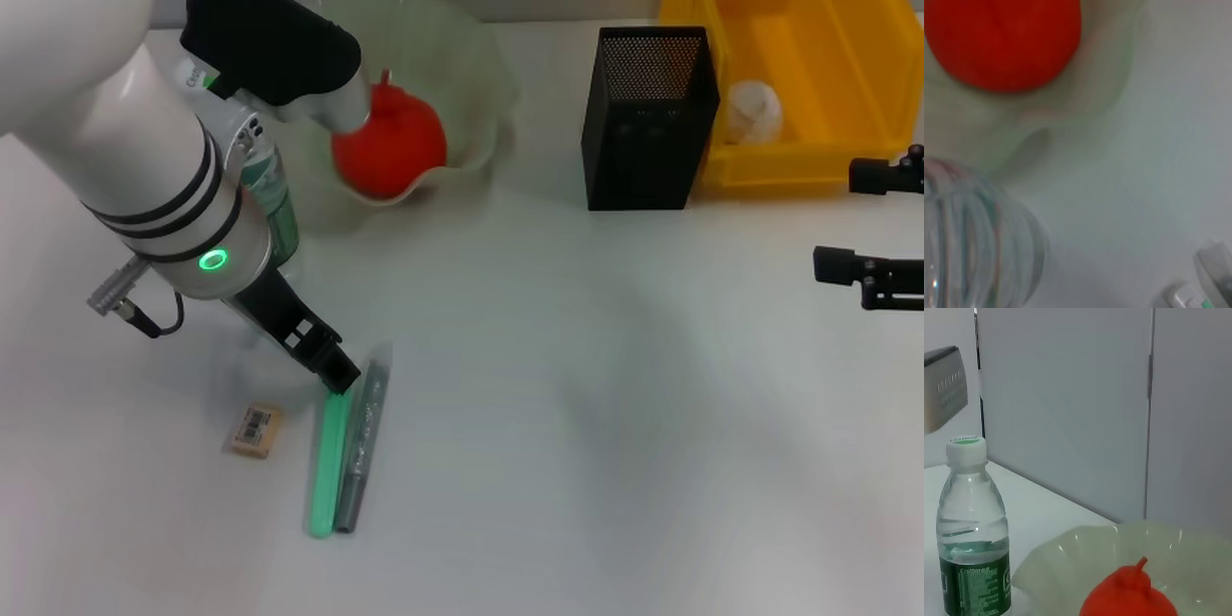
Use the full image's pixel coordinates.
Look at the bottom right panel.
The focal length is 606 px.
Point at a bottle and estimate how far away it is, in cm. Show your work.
Location: (973, 548)
Edges: (937, 543), (1008, 540)
Size in the image = √((1008 - 937)² + (543 - 540)²) = 71 px
Real size ≈ 5.8 cm
Depth = focal length × real size / size in the image = 606 × 5.8 / 71 = 49.5 cm
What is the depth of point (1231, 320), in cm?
55.1
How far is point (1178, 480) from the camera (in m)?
0.657
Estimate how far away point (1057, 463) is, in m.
0.861
